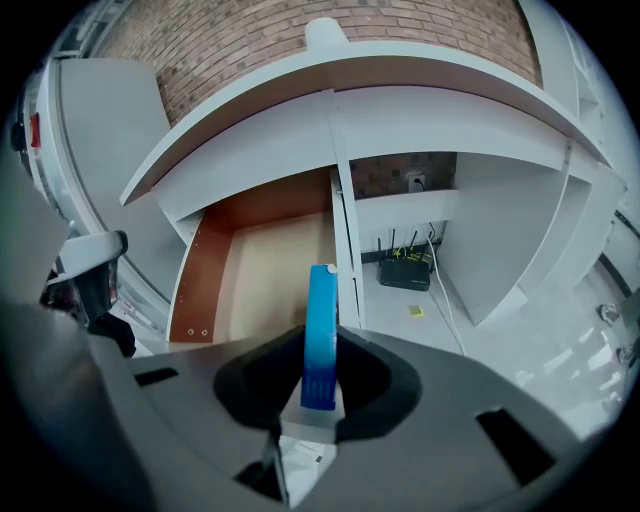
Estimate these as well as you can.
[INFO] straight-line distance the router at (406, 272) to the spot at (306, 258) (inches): 26
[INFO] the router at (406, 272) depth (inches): 29
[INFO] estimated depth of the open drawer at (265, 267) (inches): 11
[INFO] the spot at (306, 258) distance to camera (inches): 11
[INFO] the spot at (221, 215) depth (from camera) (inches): 12
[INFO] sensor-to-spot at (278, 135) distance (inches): 5
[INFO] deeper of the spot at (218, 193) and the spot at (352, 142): spot at (218, 193)
